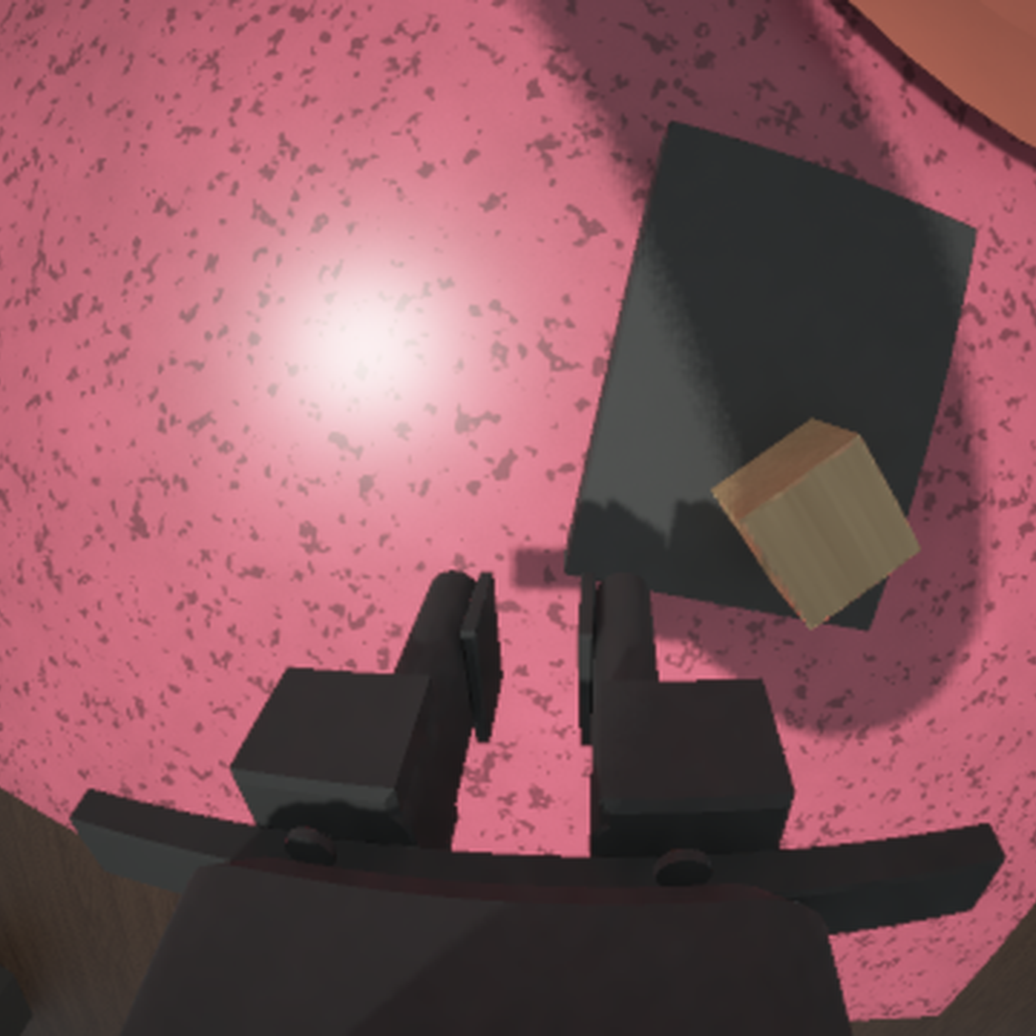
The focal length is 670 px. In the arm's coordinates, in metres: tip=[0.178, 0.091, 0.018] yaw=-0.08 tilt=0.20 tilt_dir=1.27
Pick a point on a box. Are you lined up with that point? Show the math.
Box: pixel (761, 355)
Where the gripper would land: (554, 510)
Offset right in the picture ≈ 0.048 m
Offset up in the picture ≈ 0.042 m
Picture right, in the arm's axes = (cos(yaw), sin(yaw)) = (cos(-0.08), sin(-0.08)) = (0.997, -0.080)
Picture up, in the arm's axes = (-sin(yaw), cos(yaw)) = (0.080, 0.997)
Move = offset right × picture right + offset up × picture up = 0.048 × (0.997, -0.080) + 0.042 × (0.080, 0.997) = (0.051, 0.038) m
Goal = tip + move = (0.178, 0.091) + (0.051, 0.038) = (0.229, 0.129) m
Length of the move = √(0.051² + 0.038²) = 0.064 m
Lined up (within 0.02 m)? 0.064 ≥ 0.02, so no
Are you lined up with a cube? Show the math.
Cube: pixel (818, 519)
Where the gripper would land: (554, 510)
Offset right in the picture ≈ 0.053 m
Offset up in the picture ≈ 0.010 m
Picture right, in the arm's axes = (cos(yaw), sin(yaw)) = (cos(-0.08), sin(-0.08)) = (0.997, -0.080)
Picture up, in the arm's axes = (-sin(yaw), cos(yaw)) = (0.080, 0.997)
Move = offset right × picture right + offset up × picture up = 0.053 × (0.997, -0.080) + 0.010 × (0.080, 0.997) = (0.054, 0.006) m
Goal = tip + move = (0.178, 0.091) + (0.054, 0.006) = (0.232, 0.097) m
Length of the move = √(0.054² + 0.006²) = 0.054 m
Lined up (within 0.02 m)? 0.054 ≥ 0.02, so no
